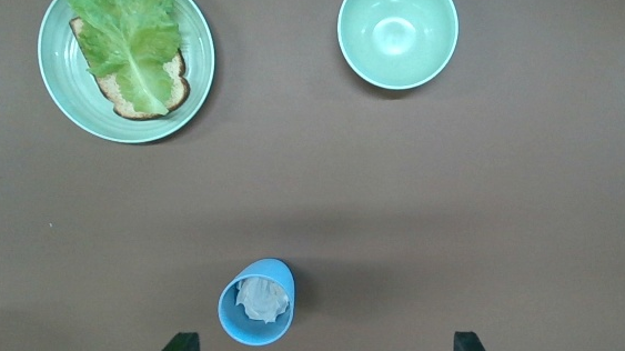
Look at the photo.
Prompt: Ignoring how they appear in the image, which is smaller: the outermost cup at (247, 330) or the green bowl at (397, 23)?
Response: The outermost cup.

Prompt: Tell me whether the green plate at (71, 86) is left or right of the outermost cup in the image.
Response: Left.

Prompt: which way does the outermost cup need to move to get to the green bowl at (397, 23)? left or right?
Response: Right.

Prompt: Relative to the photo, should the green plate at (71, 86) be pushed down or up so it arrives at the green bowl at (397, 23)?
Response: Up.

Prompt: Picture-wise, does getting the green bowl at (397, 23) to the outermost cup require moving it down or up?
Response: Down.

